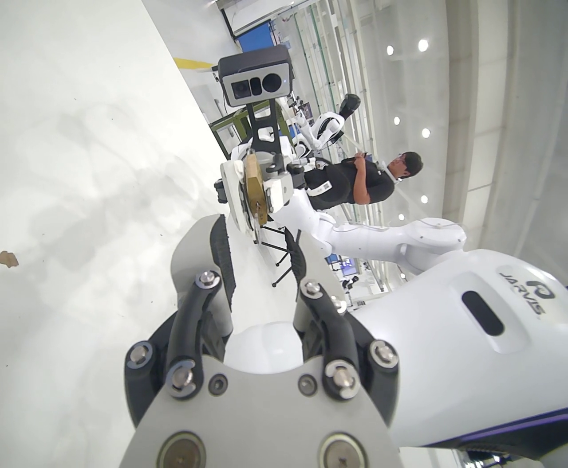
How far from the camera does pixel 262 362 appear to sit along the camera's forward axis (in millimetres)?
360

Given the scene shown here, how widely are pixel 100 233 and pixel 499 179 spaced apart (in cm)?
461.2

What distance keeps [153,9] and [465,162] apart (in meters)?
4.815

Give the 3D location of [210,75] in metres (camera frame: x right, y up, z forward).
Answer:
(-0.823, 2.292, 2.917)

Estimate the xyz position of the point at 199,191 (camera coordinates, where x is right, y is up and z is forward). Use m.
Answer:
(-0.151, 0.099, 0.461)

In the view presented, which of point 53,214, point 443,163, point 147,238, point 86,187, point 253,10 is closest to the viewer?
point 53,214

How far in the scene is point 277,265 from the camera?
3.301 meters

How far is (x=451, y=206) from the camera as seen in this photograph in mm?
4141

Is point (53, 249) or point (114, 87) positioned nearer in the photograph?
point (53, 249)

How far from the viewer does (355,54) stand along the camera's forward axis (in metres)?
4.457

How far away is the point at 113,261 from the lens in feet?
0.768

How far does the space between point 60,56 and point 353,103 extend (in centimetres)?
271.8

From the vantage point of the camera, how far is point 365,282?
200.15 inches

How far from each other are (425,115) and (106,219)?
539.6cm

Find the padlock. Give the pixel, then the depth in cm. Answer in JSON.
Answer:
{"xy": [254, 195], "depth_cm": 14.7}

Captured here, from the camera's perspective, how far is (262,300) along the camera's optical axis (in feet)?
7.796

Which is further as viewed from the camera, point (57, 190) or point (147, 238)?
point (147, 238)

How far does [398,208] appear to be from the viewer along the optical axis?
5.309m
